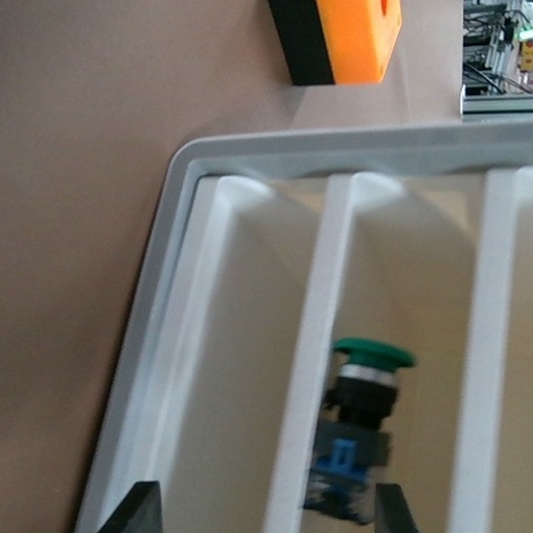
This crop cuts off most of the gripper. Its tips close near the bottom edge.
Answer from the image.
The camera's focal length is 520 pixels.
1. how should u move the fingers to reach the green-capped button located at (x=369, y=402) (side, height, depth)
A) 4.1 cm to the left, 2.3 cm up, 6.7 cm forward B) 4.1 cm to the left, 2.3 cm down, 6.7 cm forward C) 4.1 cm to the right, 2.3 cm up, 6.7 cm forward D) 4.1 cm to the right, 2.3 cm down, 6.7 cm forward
C
